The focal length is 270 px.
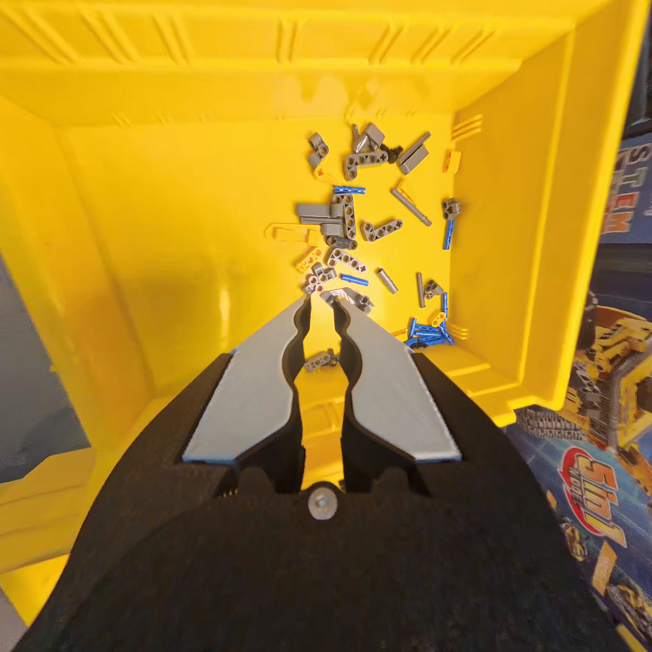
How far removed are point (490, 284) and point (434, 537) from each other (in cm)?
20.0

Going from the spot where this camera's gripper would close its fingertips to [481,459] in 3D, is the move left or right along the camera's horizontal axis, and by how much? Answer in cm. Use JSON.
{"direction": "right", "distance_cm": 3.6}

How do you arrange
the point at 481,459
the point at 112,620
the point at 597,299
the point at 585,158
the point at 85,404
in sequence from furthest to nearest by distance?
1. the point at 597,299
2. the point at 85,404
3. the point at 585,158
4. the point at 481,459
5. the point at 112,620

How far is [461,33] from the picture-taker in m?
0.128

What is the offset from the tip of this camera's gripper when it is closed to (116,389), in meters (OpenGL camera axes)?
(-0.135, -0.055, -0.024)

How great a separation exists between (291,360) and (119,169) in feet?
0.570

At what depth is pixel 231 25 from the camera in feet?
0.355

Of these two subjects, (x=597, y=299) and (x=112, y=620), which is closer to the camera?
(x=112, y=620)

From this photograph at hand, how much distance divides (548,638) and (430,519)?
0.061 ft

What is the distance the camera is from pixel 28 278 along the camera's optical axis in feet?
0.444

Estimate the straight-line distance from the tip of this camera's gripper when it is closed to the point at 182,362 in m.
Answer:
0.131

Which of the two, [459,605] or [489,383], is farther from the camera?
[489,383]

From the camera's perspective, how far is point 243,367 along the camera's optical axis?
0.089 metres

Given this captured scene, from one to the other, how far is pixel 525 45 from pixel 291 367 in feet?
0.659

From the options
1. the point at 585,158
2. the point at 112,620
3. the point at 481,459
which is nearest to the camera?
the point at 112,620

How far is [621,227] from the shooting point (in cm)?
16.6

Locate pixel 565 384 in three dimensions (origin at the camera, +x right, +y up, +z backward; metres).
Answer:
(0.149, -0.037, -0.170)

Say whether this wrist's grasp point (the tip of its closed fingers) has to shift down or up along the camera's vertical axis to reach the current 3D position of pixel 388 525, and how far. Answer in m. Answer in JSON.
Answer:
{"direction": "down", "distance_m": 0.050}

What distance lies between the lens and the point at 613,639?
0.040m

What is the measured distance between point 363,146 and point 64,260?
19.5 centimetres

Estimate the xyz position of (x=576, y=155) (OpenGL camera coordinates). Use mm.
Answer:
(129, 88, -140)

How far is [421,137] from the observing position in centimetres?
20.0

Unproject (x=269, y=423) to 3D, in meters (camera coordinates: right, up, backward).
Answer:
(-0.015, -0.025, -0.071)

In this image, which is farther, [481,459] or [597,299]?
[597,299]

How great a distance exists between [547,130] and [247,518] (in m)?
0.221

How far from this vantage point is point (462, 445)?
0.066 meters

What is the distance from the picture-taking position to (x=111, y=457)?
6.56 inches
